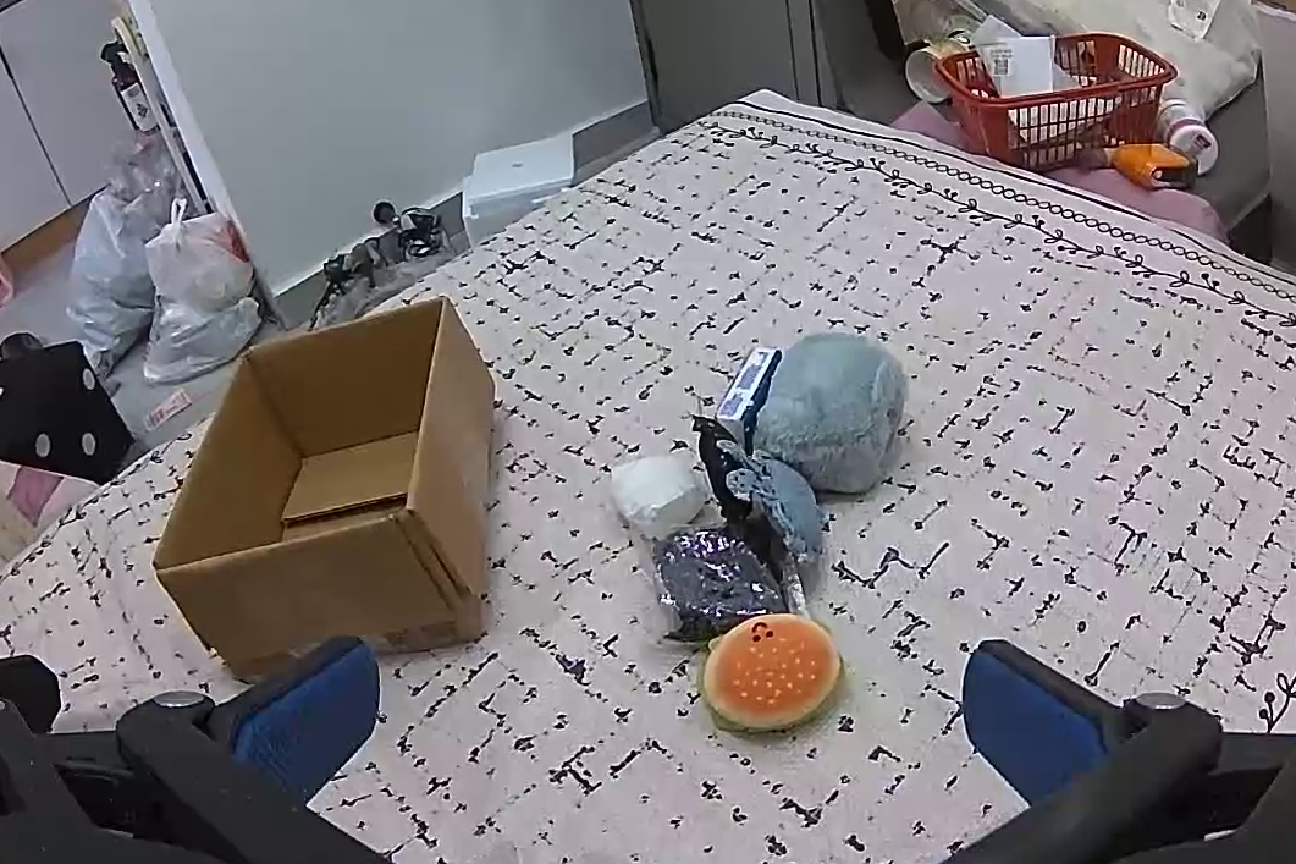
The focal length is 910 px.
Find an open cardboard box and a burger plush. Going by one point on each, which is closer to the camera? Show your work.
Open cardboard box: at (349, 494), depth ≈ 56.8 cm
Burger plush: at (771, 671), depth ≈ 37.6 cm
Comparison: 37.6 < 56.8
Closer: burger plush
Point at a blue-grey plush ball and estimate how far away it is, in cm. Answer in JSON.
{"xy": [832, 408], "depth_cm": 44.7}
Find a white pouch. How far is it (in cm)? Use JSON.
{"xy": [661, 488], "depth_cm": 48.6}
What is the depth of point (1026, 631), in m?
0.40
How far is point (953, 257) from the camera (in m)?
0.63
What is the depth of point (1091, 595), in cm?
40.3
